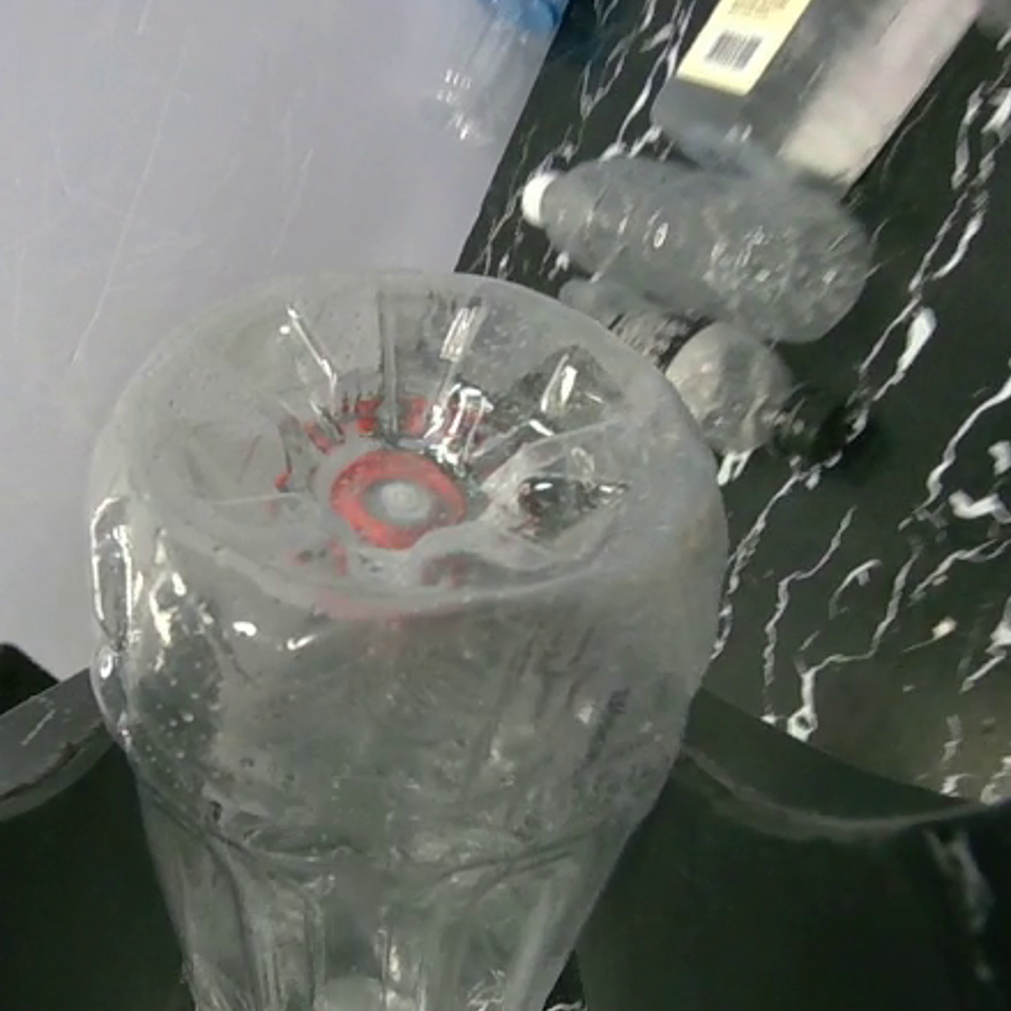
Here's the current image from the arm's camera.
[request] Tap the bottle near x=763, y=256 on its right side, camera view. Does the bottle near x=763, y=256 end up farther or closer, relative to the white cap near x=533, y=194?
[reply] closer
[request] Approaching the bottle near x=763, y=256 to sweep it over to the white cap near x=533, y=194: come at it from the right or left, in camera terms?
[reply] right
